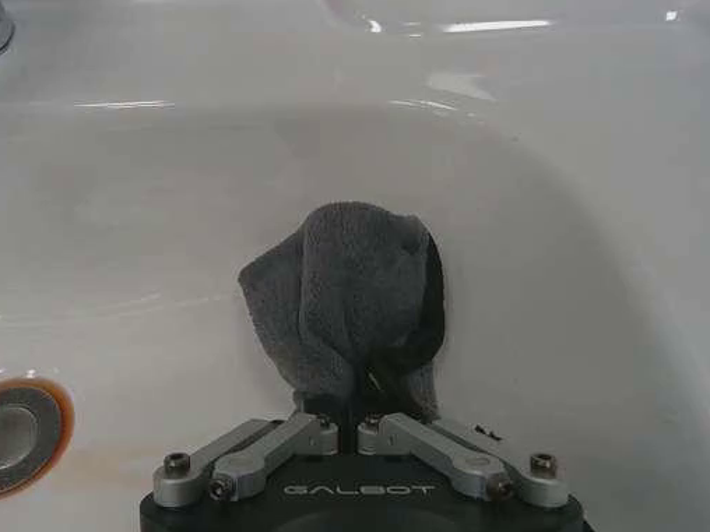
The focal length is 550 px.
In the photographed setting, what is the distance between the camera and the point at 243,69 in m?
0.252

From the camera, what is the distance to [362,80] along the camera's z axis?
0.247m

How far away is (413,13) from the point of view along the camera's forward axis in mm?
270

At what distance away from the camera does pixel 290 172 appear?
9.78 inches

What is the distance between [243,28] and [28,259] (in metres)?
0.162

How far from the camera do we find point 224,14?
276mm

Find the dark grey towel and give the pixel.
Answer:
(348, 293)

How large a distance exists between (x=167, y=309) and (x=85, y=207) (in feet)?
0.226

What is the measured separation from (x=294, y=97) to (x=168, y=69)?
6.3 cm

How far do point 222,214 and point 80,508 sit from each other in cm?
16.3

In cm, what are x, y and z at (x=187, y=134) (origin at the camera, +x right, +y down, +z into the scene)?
(-7.5, -5.9, 24.1)

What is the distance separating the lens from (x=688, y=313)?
0.614ft

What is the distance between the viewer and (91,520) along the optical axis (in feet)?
0.835

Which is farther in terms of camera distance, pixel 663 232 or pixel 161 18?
pixel 161 18

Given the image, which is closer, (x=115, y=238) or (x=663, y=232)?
(x=663, y=232)

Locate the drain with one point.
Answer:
(6, 434)

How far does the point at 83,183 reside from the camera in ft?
0.820

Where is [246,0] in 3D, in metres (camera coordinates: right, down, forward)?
(-0.057, -0.138, 0.283)
